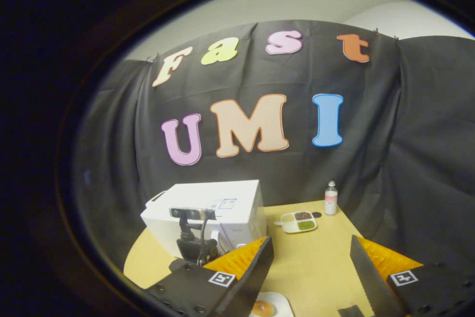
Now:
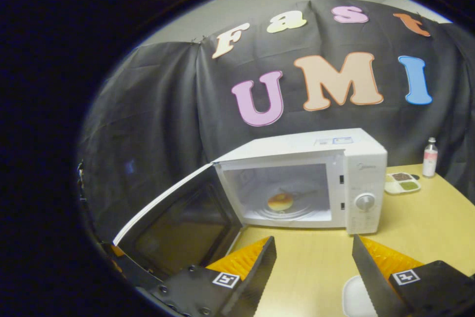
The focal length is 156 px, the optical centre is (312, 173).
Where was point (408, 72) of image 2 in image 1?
[320, 113]
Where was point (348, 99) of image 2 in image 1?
[255, 146]
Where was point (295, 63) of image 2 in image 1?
[211, 107]
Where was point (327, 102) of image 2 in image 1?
[236, 149]
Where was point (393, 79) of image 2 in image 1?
[302, 122]
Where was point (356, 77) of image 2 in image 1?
[264, 123]
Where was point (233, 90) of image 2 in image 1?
[162, 127]
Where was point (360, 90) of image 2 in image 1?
[266, 137]
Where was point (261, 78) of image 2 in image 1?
[184, 120]
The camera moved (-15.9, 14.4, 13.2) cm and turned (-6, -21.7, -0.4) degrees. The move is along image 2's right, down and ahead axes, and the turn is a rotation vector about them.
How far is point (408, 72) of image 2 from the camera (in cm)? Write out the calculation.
Match in image 1: (320, 113)
Lens distortion: too large to triangulate
Estimated depth ≈ 49.1 cm
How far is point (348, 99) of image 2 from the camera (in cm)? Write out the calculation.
Match in image 1: (255, 146)
Lens distortion: too large to triangulate
Estimated depth ≈ 62.3 cm
